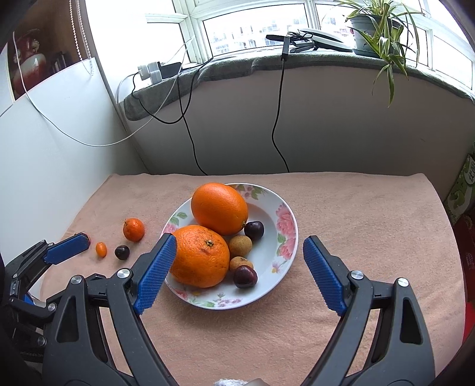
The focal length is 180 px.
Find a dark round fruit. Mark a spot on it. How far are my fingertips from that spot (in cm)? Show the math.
Where the fingertips would meet: at (240, 238), depth ≈ 12.9 cm
Dark round fruit: at (254, 228), depth ≈ 22.0 cm
Ahead = object depth - fingertip depth = 22.0 - 12.9 = 9.1 cm
Right of the fingertips ≈ 1.8 cm
Down from the fingertips ≈ 1.3 cm
Total distance = √(ahead² + right² + down²) = √(9.1² + 1.8² + 1.3²) = 9.4 cm
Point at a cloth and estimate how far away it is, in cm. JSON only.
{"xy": [386, 225], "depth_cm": 19.0}
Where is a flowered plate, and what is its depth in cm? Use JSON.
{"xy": [272, 254], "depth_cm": 19.6}
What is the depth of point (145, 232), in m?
0.281
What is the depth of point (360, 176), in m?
0.267
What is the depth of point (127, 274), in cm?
6.7
